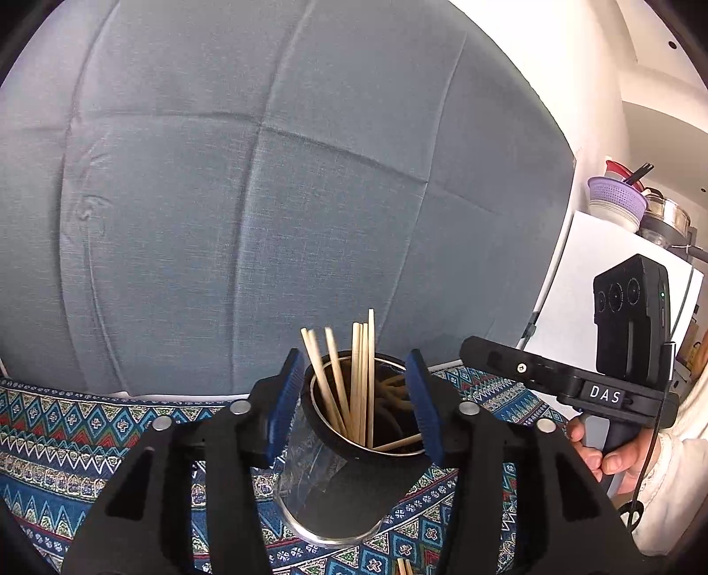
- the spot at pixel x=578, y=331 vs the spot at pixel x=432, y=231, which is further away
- the spot at pixel x=578, y=331
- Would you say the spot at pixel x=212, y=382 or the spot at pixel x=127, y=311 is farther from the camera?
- the spot at pixel x=212, y=382
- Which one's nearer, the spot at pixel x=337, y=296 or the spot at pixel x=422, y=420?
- the spot at pixel x=422, y=420
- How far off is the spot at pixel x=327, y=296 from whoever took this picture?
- 12.2 inches
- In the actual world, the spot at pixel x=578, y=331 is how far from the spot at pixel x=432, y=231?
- 25.2 inches
